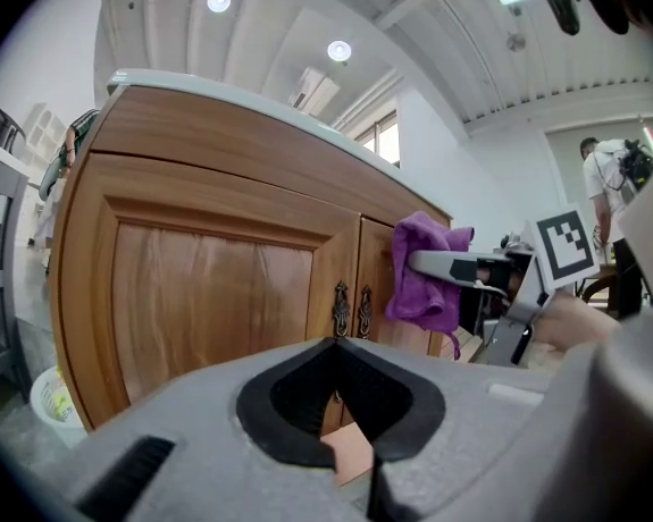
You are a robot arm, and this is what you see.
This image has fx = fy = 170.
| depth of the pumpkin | no pumpkin visible |
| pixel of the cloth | 421,302 |
